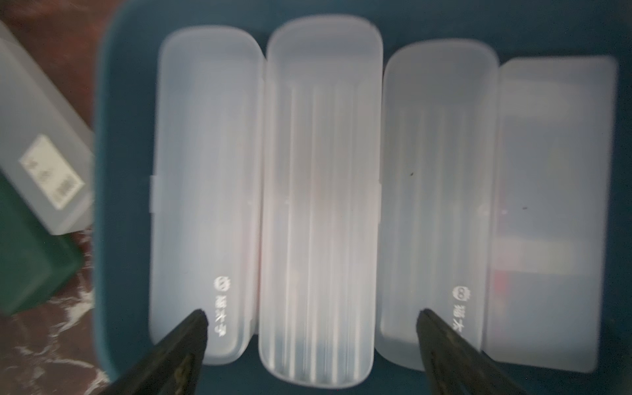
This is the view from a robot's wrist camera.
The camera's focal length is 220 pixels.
What distance separates the spot at column 424, row 153 from the camera?
(A) 7.9 cm
(B) 15.8 cm
B

the spot at column 517, row 246 further from lens than the spot at column 74, row 86
(A) No
(B) Yes
A

Depth of the spot at column 571, row 275 from the viewer?
(A) 26.8 cm
(B) 15.0 cm
(C) 8.4 cm
B

Distance from the spot at column 562, row 307 to the spot at column 388, row 284?
(A) 11.5 cm
(B) 6.2 cm
A

Give the depth of the spot at column 562, row 307 relative to the camera.
(A) 15.1 cm
(B) 4.9 cm
(C) 2.8 cm
(D) 8.6 cm
A

